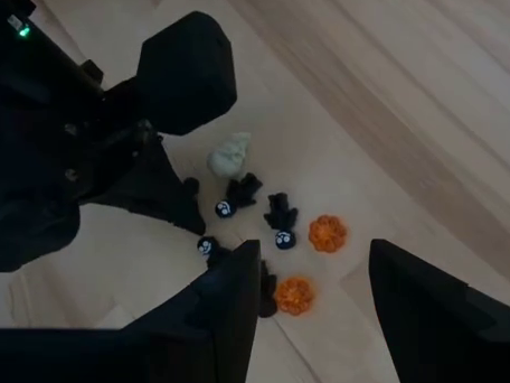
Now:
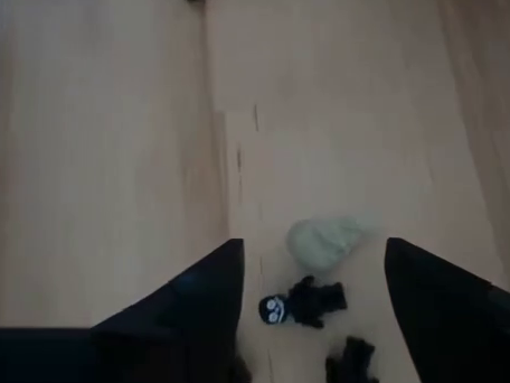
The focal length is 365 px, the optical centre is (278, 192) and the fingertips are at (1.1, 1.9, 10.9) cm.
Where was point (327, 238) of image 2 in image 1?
[227, 152]
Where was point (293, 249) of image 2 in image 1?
[213, 171]
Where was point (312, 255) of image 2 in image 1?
[226, 168]
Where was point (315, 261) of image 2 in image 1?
[229, 170]
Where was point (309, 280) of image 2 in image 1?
[232, 181]
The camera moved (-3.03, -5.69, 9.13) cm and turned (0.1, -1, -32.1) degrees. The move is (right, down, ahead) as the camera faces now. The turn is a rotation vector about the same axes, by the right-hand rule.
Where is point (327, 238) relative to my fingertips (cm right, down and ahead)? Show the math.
Same point in image 1: (227, 152)
Lens distortion: small
Without the rotation = (227, 152) rotated by (-0.1, 1, 32.1) degrees = (262, 133)
Disparity in y = 133 - 238 = -105 px
Pixels from centre = 133 - 192 = -59 px
Depth = (focal length × move down - pixels from centre × move ahead) / disparity = (365 × (-5.69) - (-59) × 9.13) / (-105) = (-2076.85 - (-538.67)) / (-105) = -1538.18 / (-105) = 14.6 cm
Right of the camera = (x - centre x) × depth / focal length = (327 - 278) × 14.6 / 365 = 2.0 cm
Down from the camera = (y - centre y) × depth / focal length = (238 - 192) × 14.6 / 365 = 1.8 cm
Offset = (right, down, depth) - fingertips = (2.0, 1.8, 14.6) - (1.1, 1.9, 10.9) = (0.9, -0.1, 3.7) cm
Would the fingertips close on that exact spot? no
